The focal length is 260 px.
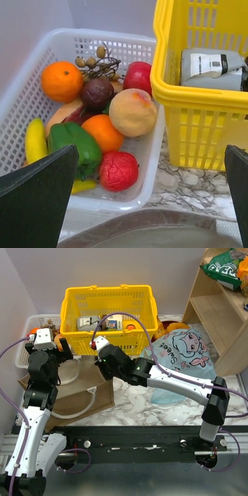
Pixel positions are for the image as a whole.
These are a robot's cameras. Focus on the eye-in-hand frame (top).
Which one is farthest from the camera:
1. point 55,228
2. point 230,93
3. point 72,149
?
point 230,93

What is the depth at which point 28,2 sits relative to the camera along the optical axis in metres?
0.496

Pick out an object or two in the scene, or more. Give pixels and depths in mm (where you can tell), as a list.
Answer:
- green pepper (77, 143)
- white basket (5, 116): 451 mm

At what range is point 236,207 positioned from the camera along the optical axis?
125mm

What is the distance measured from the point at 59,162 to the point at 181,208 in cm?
34.9

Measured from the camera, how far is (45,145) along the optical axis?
1.495 ft

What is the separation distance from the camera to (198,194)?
44.4 centimetres

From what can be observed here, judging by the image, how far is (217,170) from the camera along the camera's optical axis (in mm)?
462

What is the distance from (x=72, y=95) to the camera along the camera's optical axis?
1.670 ft

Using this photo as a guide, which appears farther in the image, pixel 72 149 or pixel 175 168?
pixel 175 168

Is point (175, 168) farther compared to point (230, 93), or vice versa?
point (175, 168)

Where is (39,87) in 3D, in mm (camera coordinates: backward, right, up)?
(-521, -158, 69)

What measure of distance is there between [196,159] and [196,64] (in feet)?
0.575

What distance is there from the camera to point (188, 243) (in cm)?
38.3

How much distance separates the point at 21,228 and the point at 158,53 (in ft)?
0.789

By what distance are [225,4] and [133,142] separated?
31.4cm

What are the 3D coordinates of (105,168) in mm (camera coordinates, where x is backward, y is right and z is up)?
(-412, -27, -68)

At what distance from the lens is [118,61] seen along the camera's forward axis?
461mm
